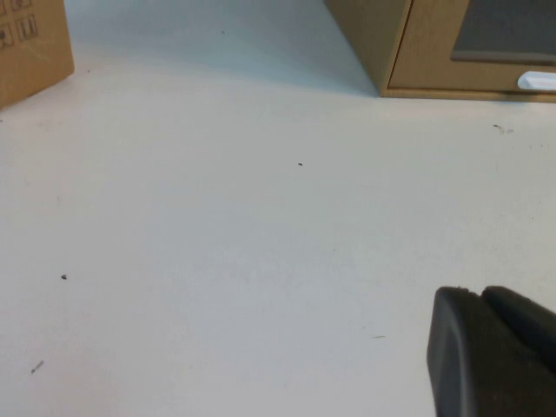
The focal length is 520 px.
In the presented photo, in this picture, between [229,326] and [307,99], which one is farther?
[307,99]

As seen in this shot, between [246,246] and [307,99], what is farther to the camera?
[307,99]

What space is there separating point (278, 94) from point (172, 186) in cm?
14.7

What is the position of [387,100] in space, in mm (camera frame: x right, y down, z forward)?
(94, -95, 434)

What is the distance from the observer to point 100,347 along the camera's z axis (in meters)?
0.236

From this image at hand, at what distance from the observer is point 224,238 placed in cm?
29.5

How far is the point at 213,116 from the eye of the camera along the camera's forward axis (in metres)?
0.398

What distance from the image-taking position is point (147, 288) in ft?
0.865

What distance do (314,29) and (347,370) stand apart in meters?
0.407

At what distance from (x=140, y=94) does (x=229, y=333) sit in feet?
0.804

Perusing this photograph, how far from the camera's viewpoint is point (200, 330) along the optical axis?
24.6 cm

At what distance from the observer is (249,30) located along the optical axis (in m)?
0.534

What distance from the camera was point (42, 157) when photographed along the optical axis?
1.131 feet

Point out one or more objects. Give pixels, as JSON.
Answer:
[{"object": "carton", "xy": [30, 43]}]

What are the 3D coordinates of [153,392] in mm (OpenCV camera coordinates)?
(-50, 74, 221)

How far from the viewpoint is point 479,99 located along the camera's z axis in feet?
1.459

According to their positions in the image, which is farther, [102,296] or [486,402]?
[102,296]

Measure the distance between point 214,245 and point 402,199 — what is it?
124mm
